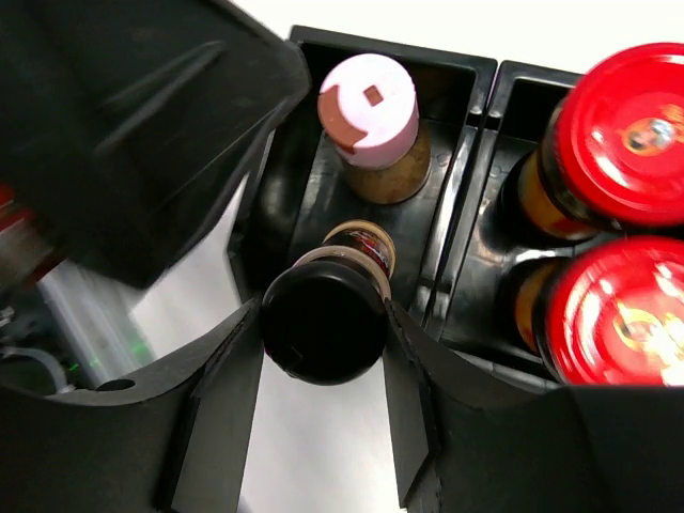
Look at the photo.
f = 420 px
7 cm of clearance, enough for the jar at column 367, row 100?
Yes.
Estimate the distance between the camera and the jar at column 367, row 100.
About 20.0 cm.
